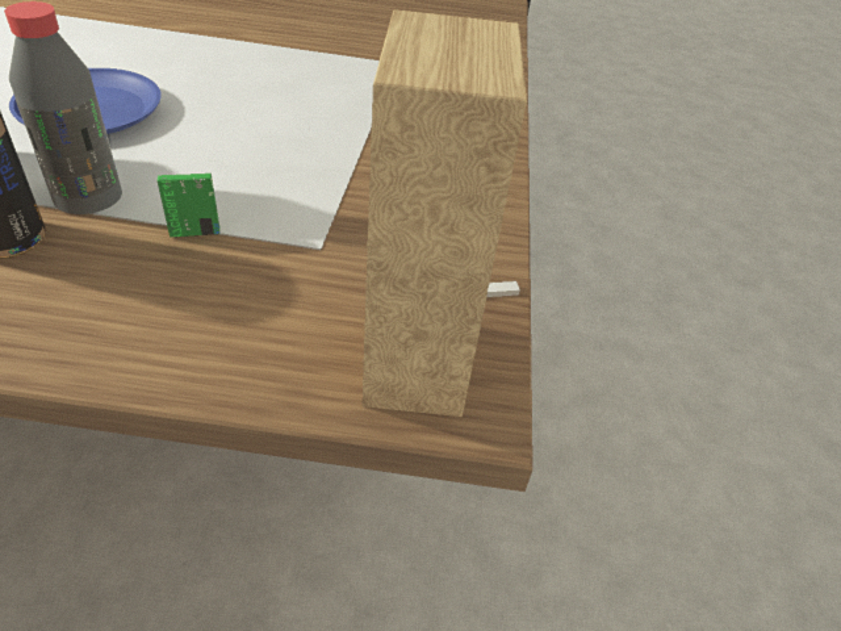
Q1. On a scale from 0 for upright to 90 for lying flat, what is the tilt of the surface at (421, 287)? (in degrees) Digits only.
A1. 0

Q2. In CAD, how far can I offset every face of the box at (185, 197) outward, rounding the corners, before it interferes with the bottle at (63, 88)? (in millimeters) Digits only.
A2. 62

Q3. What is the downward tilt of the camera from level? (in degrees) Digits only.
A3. 44

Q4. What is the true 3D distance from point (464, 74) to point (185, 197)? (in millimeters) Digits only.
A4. 288

